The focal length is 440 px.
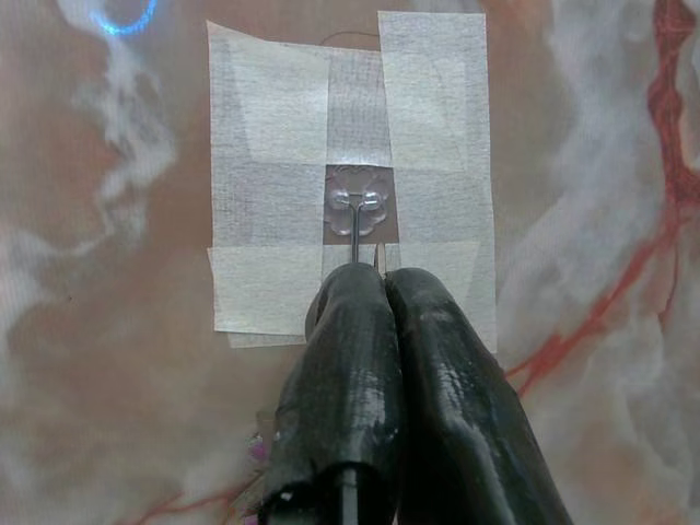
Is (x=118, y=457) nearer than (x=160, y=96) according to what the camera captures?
No

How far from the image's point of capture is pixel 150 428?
0.152m

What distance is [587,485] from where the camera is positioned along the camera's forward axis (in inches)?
7.40

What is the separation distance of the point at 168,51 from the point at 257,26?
0.027 meters

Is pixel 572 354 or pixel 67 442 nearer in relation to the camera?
pixel 67 442

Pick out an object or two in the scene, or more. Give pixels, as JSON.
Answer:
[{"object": "clear hook", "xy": [357, 206]}]

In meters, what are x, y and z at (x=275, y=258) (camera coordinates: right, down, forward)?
(-0.023, 0.002, 0.146)

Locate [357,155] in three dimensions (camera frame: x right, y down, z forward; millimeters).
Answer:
(4, -32, 143)

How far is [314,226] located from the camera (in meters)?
0.146

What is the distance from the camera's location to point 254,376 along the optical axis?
0.155 meters

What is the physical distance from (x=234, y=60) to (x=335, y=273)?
0.077 metres

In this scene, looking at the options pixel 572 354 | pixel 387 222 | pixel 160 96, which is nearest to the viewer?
pixel 160 96

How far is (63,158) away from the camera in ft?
0.420

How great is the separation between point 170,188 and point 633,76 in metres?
0.166

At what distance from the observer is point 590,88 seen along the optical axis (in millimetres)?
155

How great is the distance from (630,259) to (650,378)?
0.056m

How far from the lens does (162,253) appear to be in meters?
0.139

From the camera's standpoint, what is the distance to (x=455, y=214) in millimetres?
155
